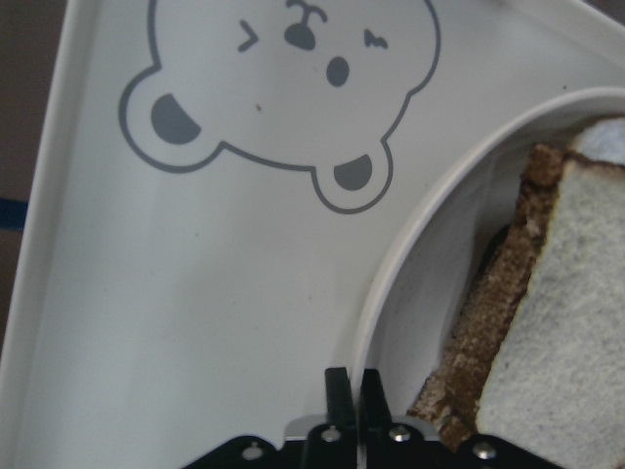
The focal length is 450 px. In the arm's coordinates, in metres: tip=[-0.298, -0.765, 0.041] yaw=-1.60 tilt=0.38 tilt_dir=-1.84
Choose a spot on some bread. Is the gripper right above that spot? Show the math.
Bread: at (530, 375)
Spot straight below the gripper: (305, 345)
Error right in the picture ≈ 0.063 m
Error up in the picture ≈ 0.006 m, ignoring height (the point only appears below the landing spot because of the viewpoint)
Picture right, in the arm's axes = (cos(yaw), sin(yaw)) = (cos(-1.60), sin(-1.60)) = (-0.029, -1.000)
Picture up, in the arm's axes = (-sin(yaw), cos(yaw)) = (1.000, -0.029)
Move = error right × picture right + error up × picture up = 0.063 × (-0.029, -1.000) + 0.006 × (1.000, -0.029) = (0.004, -0.063) m
Goal = tip + move = (-0.298, -0.765) + (0.004, -0.063) = (-0.294, -0.828) m
Distance to move = √(0.004² + (-0.063)²) = 0.063 m
Lined up (within 0.02 m)? 0.063 ≥ 0.02, so no
